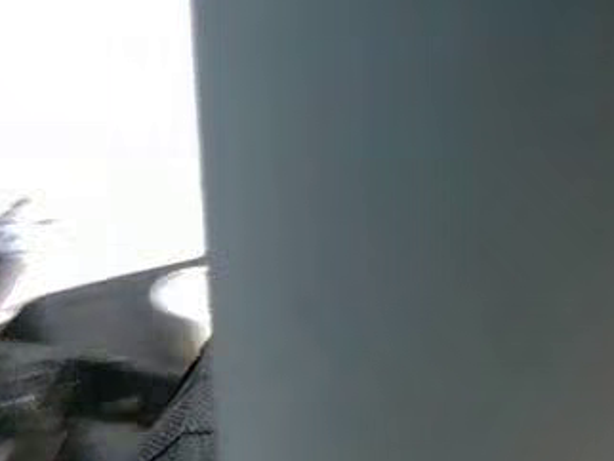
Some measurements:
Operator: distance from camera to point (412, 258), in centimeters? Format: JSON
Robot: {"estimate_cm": 5.0}
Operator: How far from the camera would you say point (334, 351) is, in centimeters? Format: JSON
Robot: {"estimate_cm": 5.5}
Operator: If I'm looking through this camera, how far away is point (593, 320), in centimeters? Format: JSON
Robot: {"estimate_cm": 4.8}
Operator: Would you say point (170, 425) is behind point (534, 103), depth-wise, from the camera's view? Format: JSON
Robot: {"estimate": true}
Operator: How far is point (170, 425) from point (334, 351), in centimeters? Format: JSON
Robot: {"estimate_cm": 3.6}
